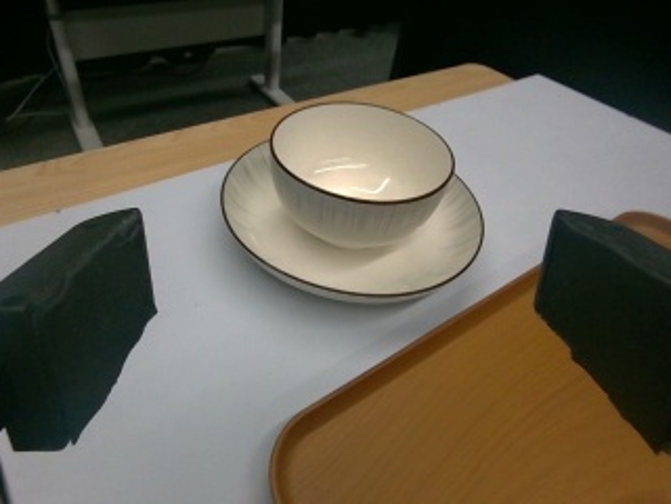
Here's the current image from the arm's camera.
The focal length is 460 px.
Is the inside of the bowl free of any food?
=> Yes, it is empty.
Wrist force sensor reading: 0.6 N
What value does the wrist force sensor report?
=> The wrist force sensor reports 0.6 N.
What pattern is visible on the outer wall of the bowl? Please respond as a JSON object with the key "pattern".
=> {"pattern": "faint grey vertical stripes"}
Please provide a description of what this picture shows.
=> A cream bowl rests on a matching shallow dish upon a table with a white covering, beside a brown tray and between two dark gripper fingers.
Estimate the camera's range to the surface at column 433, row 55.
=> From where the picture was taken, the surface at column 433, row 55 is about 134.9 cm away.
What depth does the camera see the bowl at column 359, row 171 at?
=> Seen from the camera, the bowl at column 359, row 171 lies at a depth of 35.0 cm.
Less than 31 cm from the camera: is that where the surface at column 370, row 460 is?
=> yes
